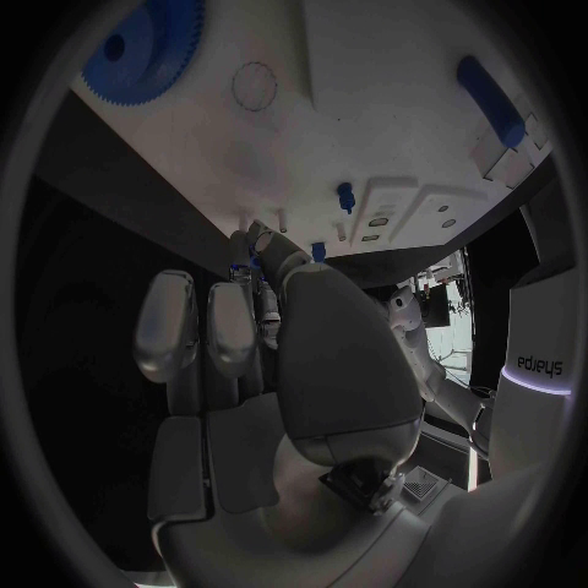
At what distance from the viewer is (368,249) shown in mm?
261

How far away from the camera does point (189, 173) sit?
97mm

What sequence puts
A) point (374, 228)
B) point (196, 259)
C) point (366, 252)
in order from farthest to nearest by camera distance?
point (366, 252) → point (196, 259) → point (374, 228)

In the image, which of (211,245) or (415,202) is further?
(211,245)

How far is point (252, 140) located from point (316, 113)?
0.041 metres

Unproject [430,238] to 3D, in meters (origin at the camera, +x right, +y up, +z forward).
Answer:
(0.240, 0.075, 0.214)

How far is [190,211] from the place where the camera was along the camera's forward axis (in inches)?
5.40

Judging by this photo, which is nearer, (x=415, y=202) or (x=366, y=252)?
(x=415, y=202)

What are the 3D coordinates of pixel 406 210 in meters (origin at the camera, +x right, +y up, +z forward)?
(0.134, 0.077, 0.152)

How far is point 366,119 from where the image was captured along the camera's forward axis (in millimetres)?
73

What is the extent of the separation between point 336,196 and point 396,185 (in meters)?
0.058

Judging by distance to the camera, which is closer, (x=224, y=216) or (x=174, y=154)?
(x=174, y=154)

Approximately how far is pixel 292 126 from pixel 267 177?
4.2 centimetres

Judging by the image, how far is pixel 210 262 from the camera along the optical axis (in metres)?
0.265

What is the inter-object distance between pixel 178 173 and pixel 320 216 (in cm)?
14.3

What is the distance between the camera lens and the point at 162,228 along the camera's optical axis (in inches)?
5.90

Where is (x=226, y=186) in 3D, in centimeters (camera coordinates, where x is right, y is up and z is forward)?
(-5.3, 7.0, 11.9)

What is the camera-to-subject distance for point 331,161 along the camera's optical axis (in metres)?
0.106

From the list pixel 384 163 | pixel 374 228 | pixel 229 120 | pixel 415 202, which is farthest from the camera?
pixel 374 228

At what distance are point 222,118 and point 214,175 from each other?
4.3 centimetres

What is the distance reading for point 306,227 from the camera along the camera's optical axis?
193 mm

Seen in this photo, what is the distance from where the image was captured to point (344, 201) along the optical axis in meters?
0.129

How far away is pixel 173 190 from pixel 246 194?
0.213 feet
